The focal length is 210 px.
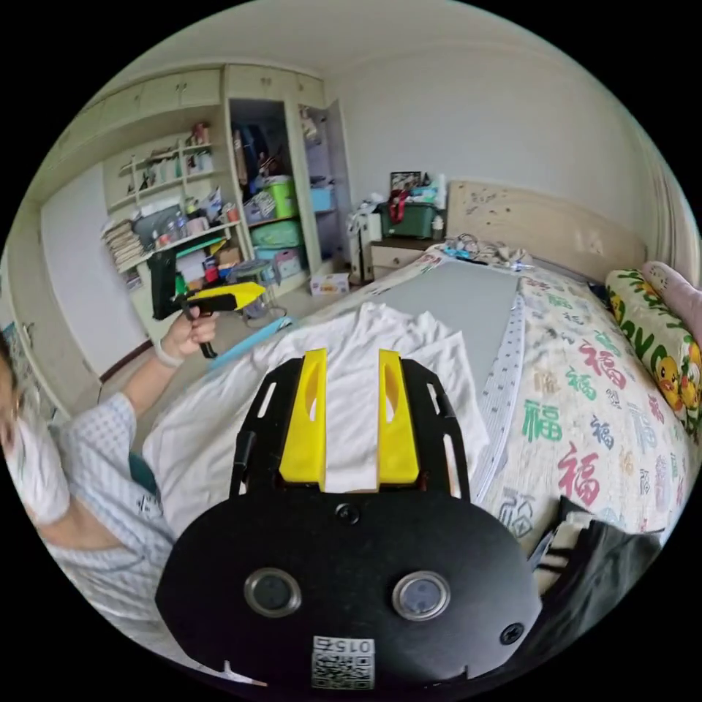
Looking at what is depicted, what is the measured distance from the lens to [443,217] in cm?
189.1

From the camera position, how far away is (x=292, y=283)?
274.4 cm

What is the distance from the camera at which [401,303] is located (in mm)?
825

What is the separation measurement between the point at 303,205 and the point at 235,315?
163.4cm

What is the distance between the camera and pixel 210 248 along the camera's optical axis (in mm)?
2057

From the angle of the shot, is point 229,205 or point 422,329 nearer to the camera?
point 422,329

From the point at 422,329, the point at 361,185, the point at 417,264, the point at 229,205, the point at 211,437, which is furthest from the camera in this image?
the point at 361,185

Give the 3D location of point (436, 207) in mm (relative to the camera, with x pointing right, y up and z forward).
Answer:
(887, 1571, 1753)

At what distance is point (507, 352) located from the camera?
1.718ft

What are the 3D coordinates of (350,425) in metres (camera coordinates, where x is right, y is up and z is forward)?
(-0.004, -0.138, 0.397)

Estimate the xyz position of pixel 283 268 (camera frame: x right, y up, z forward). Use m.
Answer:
(-0.964, 1.216, 2.646)

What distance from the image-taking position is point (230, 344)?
1881 mm

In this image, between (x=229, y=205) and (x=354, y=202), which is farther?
(x=354, y=202)

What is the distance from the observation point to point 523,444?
0.313m

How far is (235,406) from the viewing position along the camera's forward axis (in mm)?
447

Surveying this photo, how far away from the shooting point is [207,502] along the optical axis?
267 mm

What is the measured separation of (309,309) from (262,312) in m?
0.574

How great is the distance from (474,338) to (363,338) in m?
0.360

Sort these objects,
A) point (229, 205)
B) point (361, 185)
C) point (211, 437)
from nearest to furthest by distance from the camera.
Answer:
point (211, 437) < point (229, 205) < point (361, 185)

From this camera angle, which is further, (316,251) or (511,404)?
(316,251)

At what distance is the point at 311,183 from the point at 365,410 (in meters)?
3.384

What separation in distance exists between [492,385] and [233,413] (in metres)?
0.629

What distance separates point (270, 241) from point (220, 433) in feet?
8.583
